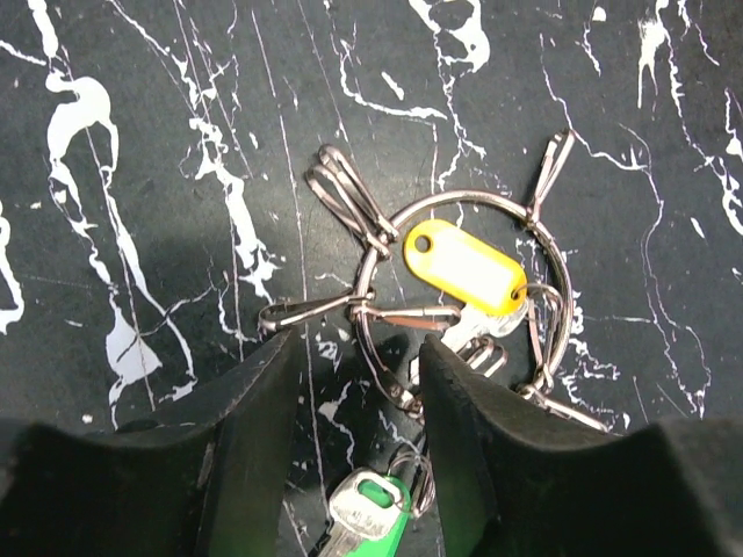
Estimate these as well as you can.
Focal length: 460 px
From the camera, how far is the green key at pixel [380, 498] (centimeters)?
15.6 centimeters

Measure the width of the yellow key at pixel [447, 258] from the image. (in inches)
0.8 inches

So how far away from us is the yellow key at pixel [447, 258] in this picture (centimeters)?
15.9 centimeters

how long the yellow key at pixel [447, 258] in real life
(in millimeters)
49 millimeters

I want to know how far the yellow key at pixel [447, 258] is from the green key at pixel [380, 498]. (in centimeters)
8.6 centimeters

